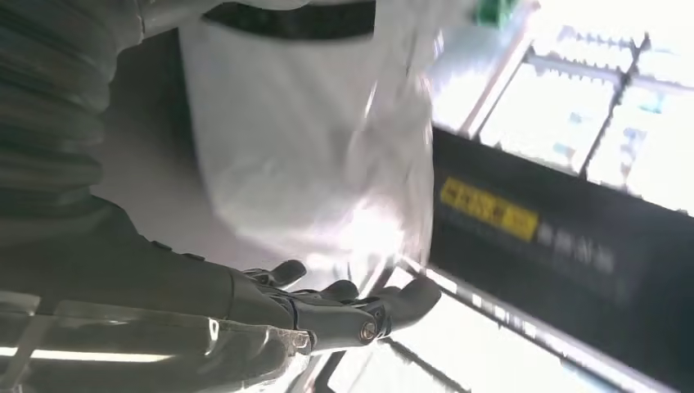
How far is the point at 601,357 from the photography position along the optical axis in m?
0.289

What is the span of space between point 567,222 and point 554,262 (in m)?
0.046

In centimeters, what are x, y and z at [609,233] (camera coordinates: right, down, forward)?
(25.1, 3.1, 33.3)

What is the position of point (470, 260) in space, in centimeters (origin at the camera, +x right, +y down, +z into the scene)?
(12.9, 6.2, 36.5)

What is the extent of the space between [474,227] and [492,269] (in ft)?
0.166

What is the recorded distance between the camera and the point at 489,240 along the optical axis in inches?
14.50

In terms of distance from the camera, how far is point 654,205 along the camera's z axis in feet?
1.090

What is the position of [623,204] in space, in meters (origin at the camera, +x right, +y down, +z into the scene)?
(0.272, 0.003, 0.343)

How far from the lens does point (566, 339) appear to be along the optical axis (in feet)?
0.996

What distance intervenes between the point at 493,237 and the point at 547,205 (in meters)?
0.067

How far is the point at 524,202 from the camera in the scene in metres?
0.379

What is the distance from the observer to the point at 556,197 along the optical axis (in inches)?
14.55

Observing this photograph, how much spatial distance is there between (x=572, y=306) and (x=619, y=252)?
0.068 metres

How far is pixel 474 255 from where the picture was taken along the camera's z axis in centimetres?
36.6

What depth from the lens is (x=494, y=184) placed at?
0.403m

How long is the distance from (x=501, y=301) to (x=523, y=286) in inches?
1.00

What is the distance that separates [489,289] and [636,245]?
13.6 cm

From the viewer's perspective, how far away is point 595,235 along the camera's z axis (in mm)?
336
